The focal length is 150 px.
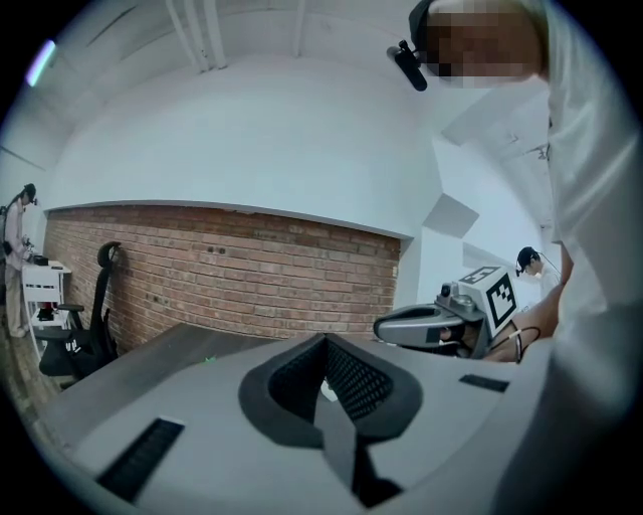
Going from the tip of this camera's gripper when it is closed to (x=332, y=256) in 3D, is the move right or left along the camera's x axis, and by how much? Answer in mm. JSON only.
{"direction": "right", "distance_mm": 45}

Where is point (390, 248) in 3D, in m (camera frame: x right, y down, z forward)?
(0.435, -0.059, 0.926)

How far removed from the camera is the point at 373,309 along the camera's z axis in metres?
0.889

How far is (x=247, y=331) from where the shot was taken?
29.49 inches

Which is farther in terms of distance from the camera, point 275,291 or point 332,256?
point 332,256

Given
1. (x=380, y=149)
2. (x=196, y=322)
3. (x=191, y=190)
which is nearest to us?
(x=191, y=190)

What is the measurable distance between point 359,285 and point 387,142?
0.959 metres

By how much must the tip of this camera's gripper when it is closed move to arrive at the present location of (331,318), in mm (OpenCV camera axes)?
(41, 295, 728)

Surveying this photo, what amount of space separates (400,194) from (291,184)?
62.6cm

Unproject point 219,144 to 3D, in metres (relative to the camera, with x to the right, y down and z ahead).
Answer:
(-0.575, -0.636, 0.631)

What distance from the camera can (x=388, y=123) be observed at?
840 mm

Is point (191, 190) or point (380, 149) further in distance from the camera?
point (380, 149)

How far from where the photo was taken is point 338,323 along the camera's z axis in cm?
84.5

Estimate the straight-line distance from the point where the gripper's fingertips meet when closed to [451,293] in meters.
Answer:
0.199

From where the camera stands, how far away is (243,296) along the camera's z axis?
0.755 metres

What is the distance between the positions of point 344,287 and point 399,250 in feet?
1.458

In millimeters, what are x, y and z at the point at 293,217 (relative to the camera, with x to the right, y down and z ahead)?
(-148, -207, 756)

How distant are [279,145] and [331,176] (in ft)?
1.091

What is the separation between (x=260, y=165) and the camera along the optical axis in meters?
0.670

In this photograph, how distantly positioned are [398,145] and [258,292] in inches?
51.00

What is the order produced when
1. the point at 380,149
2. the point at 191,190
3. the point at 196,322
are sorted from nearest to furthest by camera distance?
the point at 191,190
the point at 196,322
the point at 380,149

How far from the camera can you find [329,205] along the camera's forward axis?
2.370ft

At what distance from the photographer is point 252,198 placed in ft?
2.157

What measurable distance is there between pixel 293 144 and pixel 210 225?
0.648m

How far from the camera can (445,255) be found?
0.780 metres

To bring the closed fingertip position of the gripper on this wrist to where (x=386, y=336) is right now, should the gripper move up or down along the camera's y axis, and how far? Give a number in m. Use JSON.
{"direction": "down", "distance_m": 0.045}

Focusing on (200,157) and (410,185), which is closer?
(200,157)
